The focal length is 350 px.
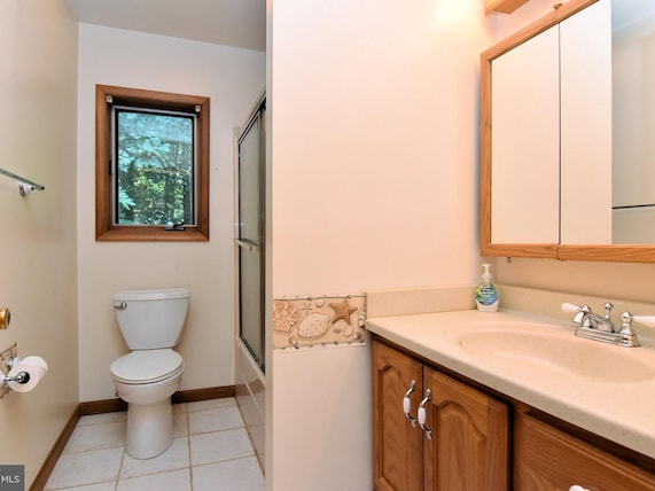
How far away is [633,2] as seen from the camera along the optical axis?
109 cm

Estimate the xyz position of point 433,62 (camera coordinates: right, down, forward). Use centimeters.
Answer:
(42, -73, 143)

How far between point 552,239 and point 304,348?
955mm

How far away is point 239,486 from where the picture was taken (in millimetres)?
1572

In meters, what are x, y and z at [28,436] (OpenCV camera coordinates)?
(-1.23, 0.78, 1.39)

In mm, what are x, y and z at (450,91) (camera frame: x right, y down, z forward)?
(498, -631, 1465)

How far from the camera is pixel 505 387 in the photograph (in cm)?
77

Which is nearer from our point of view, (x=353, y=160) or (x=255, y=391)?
(x=353, y=160)

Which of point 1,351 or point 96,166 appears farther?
point 96,166

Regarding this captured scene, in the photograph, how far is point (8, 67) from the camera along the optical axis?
4.05ft

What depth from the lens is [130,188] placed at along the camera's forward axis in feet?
7.61

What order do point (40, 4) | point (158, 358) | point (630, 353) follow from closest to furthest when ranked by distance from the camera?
point (630, 353) → point (40, 4) → point (158, 358)

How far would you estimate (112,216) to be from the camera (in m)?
2.27

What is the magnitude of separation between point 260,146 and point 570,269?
136 cm

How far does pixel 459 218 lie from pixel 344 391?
32.9 inches

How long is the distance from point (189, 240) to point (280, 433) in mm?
1541

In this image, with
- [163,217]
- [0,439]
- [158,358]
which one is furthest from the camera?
[163,217]

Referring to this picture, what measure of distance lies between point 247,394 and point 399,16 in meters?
2.00

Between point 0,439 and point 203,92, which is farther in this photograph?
point 203,92

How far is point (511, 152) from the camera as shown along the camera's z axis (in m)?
1.41

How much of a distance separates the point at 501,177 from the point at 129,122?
2.29 m

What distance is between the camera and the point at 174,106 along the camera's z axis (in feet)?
7.75

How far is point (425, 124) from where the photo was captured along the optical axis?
4.66 feet
